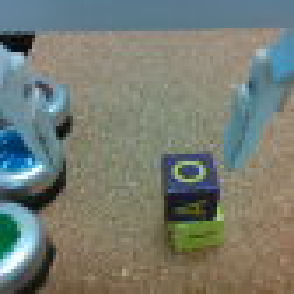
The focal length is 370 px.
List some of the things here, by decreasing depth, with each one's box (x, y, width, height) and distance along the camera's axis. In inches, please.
silver round button: [35, 77, 35, 53]; 13.8 in
silver round button: [0, 126, 63, 74]; 11.2 in
green letter block: [168, 206, 56, 46]; 10.4 in
silver round button: [0, 203, 46, 91]; 9.6 in

